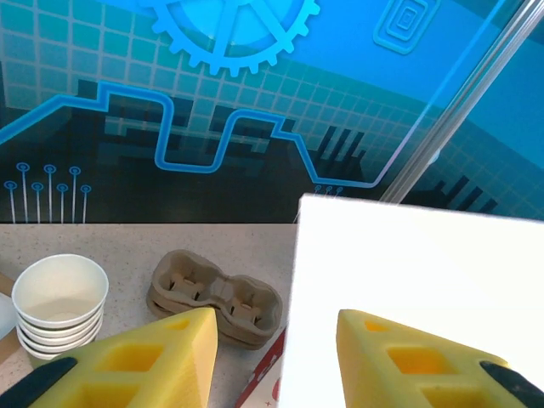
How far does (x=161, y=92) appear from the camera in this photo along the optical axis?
0.542 metres

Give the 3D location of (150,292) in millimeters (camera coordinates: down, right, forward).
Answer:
(137, -187, 506)

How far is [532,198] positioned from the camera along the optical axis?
0.679 metres

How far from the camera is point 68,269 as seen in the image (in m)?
0.381

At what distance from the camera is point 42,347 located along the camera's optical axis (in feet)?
1.162

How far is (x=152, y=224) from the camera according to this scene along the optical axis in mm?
714

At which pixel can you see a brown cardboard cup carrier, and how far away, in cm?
[217,297], 52.0 cm

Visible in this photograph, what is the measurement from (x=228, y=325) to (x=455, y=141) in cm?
70.3

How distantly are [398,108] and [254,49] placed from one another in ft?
1.268

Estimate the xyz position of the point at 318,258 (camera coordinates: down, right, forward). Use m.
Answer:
(0.026, 0.022, 0.158)

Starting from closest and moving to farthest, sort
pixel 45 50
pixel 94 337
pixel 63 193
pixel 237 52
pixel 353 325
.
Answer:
pixel 353 325, pixel 94 337, pixel 45 50, pixel 237 52, pixel 63 193

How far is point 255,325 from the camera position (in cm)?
55.3

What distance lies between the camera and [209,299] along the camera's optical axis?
51.2 cm

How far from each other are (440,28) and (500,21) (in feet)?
0.529

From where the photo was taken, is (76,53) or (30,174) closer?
(76,53)

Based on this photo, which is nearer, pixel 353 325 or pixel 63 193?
pixel 353 325

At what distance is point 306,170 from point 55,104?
509 mm

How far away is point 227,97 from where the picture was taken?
591mm
